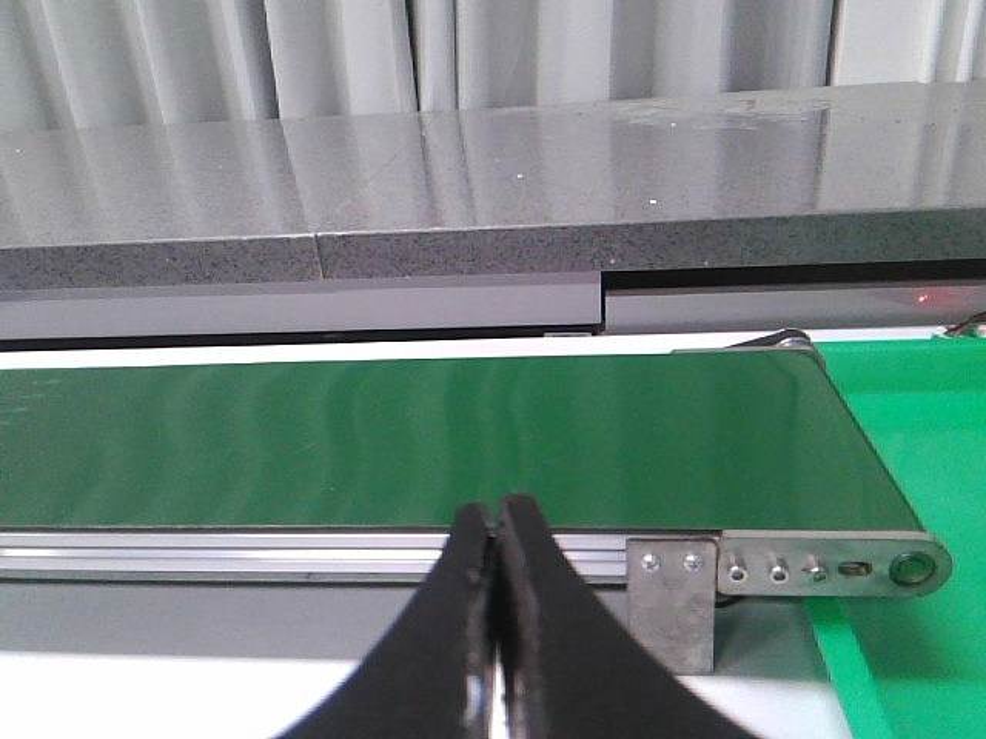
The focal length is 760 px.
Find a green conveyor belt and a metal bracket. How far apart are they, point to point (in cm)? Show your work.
Green conveyor belt: pixel (905, 661), depth ≈ 30.8 cm
Metal bracket: pixel (669, 570), depth ≈ 29.0 cm
Offset across the image ≈ 10.7 cm
Depth offset = 30.8 − 29.0 = 1.8 cm
Total distance = √(offset across the image² + depth offset²) = √(10.7² + 1.8²) = 10.9 cm
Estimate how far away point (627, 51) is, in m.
1.134
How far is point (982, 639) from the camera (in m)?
0.315
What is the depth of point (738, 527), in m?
0.285
